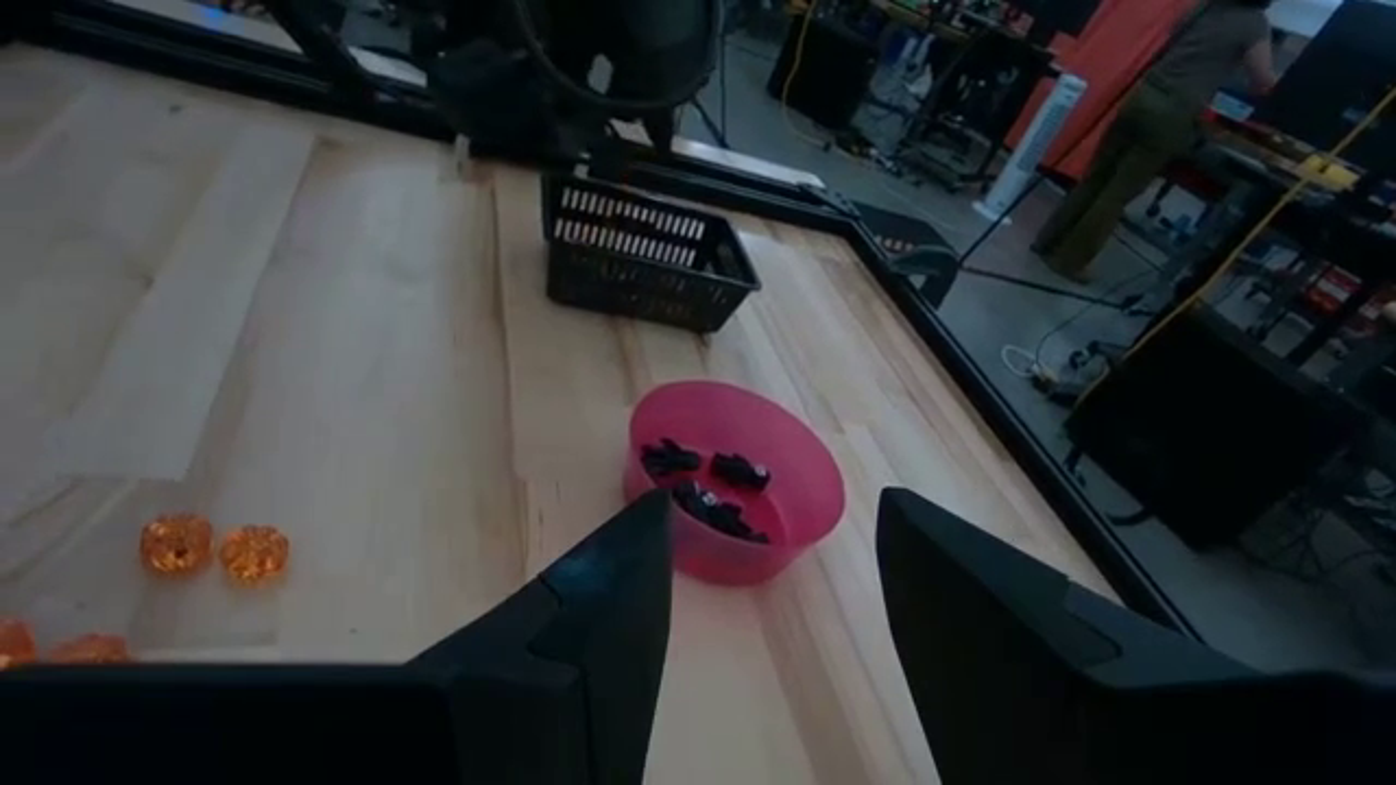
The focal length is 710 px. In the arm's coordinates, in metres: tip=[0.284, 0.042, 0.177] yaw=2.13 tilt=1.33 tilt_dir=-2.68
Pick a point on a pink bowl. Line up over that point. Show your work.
Pink bowl: at (709, 415)
Spot straight below the gripper: below the picture
Offset right in the picture ≈ 0.052 m
Offset up in the picture ≈ 0.252 m
Picture right, in the arm's axes = (cos(yaw), sin(yaw)) = (cos(2.13), sin(2.13)) = (-0.531, 0.848)
Picture up, in the arm's axes = (-sin(yaw), cos(yaw)) = (-0.848, -0.531)
Move = offset right × picture right + offset up × picture up = 0.052 × (-0.531, 0.848) + 0.252 × (-0.848, -0.531) = (-0.241, -0.090) m
Target = tip + move = (0.284, 0.042) + (-0.241, -0.090) = (0.043, -0.048) m
Distance to move = √((-0.241)² + (-0.090)²) = 0.257 m
Lined up before moving (within 0.02 m)? 0.257 ≥ 0.02, so no
